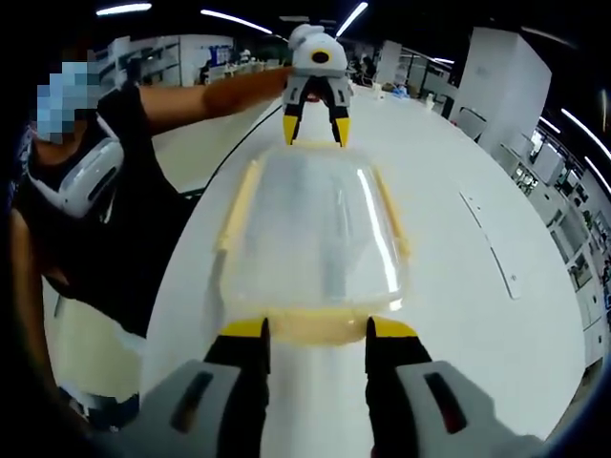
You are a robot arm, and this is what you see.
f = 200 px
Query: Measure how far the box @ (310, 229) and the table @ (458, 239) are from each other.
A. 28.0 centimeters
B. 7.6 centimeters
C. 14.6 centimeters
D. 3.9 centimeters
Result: A.
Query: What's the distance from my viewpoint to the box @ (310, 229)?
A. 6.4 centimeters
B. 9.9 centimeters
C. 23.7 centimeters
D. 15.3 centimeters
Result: C.
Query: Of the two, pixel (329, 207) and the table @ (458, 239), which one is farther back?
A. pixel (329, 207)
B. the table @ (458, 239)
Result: B.
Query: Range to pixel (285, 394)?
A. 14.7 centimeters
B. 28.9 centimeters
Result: A.
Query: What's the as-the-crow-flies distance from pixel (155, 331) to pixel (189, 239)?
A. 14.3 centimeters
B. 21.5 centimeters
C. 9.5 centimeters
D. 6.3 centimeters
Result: A.
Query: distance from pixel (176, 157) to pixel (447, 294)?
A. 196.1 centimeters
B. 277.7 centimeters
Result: B.
